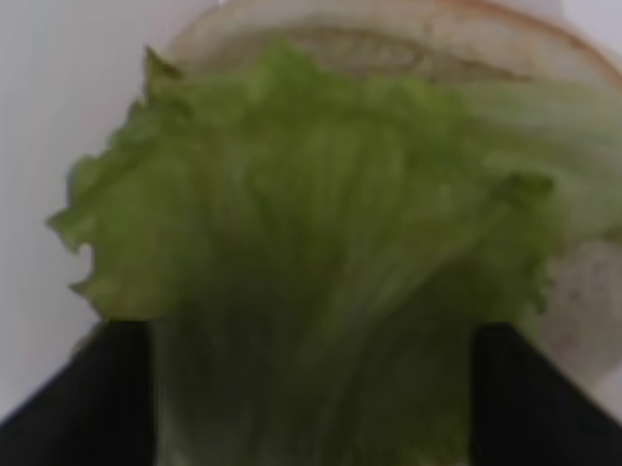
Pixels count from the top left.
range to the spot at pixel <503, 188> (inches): 4.4
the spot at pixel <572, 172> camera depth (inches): 4.6
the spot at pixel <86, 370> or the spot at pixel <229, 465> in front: spot at pixel <86, 370>
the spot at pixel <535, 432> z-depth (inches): 3.7
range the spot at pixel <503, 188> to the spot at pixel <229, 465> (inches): 2.1
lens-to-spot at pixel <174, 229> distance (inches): 4.3
